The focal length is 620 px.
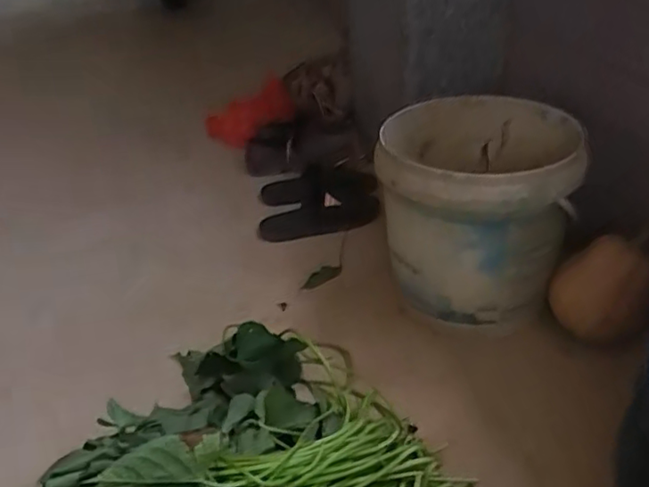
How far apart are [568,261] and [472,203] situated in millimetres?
216

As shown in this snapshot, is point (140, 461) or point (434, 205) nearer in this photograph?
point (140, 461)

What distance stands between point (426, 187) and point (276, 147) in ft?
2.159

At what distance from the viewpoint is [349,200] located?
4.372ft

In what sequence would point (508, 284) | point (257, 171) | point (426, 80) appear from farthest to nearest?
point (257, 171) > point (426, 80) > point (508, 284)

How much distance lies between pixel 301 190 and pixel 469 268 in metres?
0.546

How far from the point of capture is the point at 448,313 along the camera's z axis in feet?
3.266

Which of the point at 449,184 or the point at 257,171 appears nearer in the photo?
the point at 449,184

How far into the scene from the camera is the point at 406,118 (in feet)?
3.383

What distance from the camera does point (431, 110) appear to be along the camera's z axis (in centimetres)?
103.7

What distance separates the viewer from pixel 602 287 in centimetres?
90.6

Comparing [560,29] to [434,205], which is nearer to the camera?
[434,205]

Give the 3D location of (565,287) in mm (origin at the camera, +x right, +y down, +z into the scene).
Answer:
(366, 67, 942)

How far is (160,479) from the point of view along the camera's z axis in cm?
59.2

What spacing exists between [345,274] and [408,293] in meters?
0.184

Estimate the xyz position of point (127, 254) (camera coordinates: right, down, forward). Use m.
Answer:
(-0.404, 0.023, 1.271)

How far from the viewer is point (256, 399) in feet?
2.632

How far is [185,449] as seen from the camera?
604 mm

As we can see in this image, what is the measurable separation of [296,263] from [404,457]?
0.579 metres

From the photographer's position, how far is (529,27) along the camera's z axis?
4.192 ft

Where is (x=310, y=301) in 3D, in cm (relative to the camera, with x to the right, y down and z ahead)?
(-2.5, 10.6, 113.1)

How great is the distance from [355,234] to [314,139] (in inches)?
15.56

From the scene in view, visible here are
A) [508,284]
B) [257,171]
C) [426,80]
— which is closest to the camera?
[508,284]
